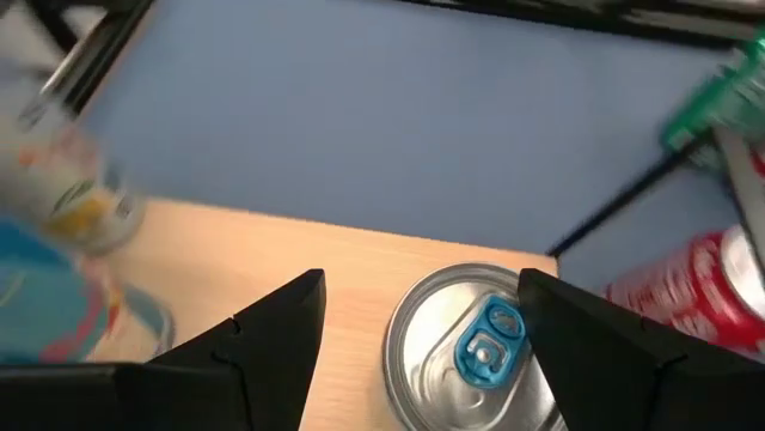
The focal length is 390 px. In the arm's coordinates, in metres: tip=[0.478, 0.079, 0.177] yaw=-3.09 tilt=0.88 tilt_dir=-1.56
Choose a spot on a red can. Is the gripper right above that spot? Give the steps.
Red can: pixel (697, 291)
Spot straight below the gripper: (416, 301)
Offset right in the image: about 0.163 m
Offset up in the image: about 0.032 m
Image right, in the arm's axes = (cos(yaw), sin(yaw)) = (cos(-3.09), sin(-3.09)) = (-0.999, -0.052)
Image up, in the arm's axes = (-sin(yaw), cos(yaw)) = (0.052, -0.999)
Move = offset right * image right + offset up * image up = 0.163 * (-0.999, -0.052) + 0.032 * (0.052, -0.999) = (-0.161, -0.040) m
Goal = tip + move = (0.478, 0.079) + (-0.161, -0.040) = (0.317, 0.039) m
Distance to move = sqrt((-0.161)^2 + (-0.040)^2) = 0.166 m
Lined up (within 0.02 m)? 0.166 >= 0.02, so no
